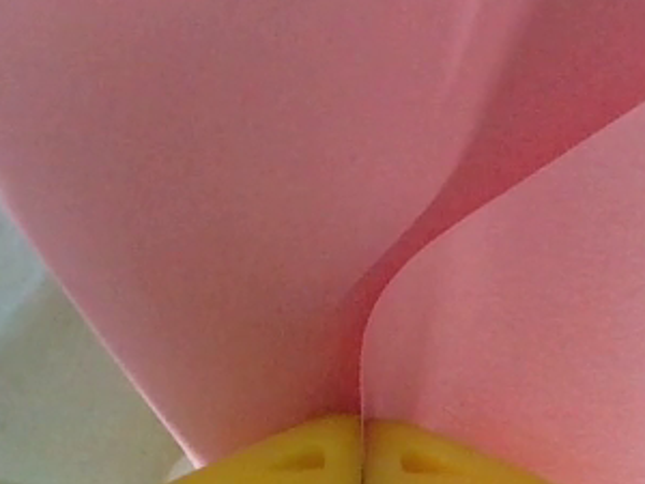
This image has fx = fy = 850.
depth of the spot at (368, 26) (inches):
3.4
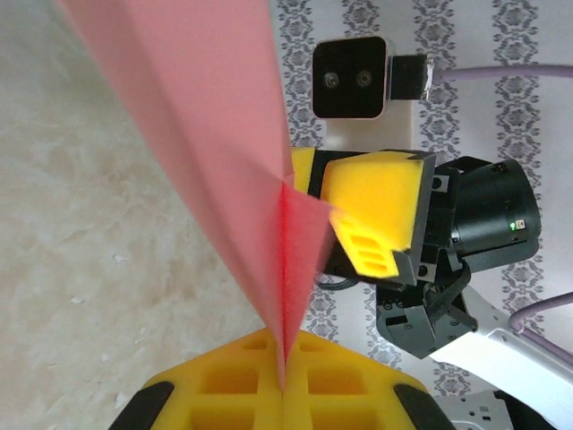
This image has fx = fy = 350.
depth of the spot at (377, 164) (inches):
4.7
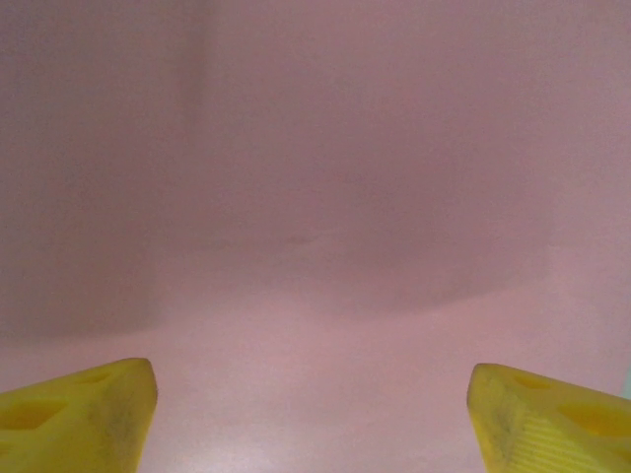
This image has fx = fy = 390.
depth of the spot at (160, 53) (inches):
3.4
